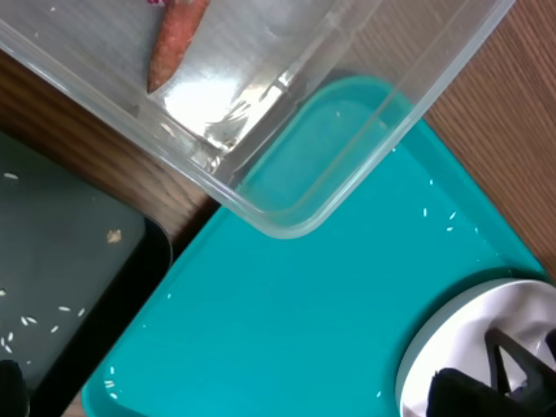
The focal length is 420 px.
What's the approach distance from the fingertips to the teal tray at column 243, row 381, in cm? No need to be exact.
Approx. 18 cm.
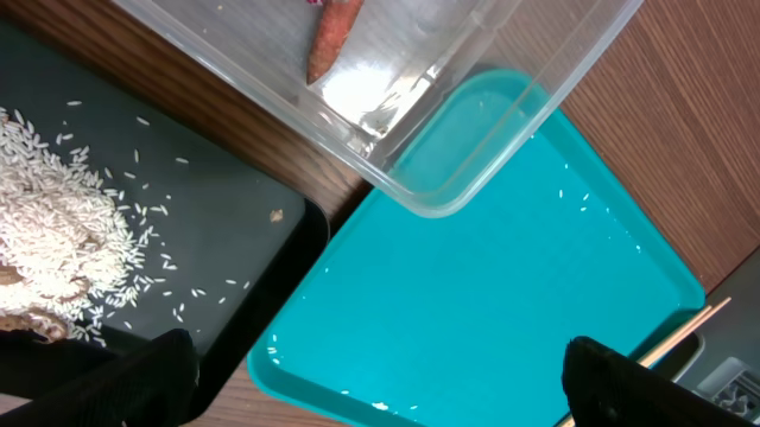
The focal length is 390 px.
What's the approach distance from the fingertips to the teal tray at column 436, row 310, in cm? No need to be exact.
Approx. 19 cm.
